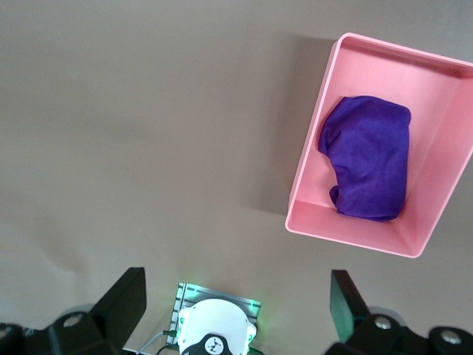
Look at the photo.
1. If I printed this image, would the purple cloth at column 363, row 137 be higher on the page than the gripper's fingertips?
Yes.
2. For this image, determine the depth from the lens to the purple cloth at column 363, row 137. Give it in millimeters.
Approx. 534 millimeters.
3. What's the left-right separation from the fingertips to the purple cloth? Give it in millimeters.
Right 187 millimeters.
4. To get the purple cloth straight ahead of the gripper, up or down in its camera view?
Up.
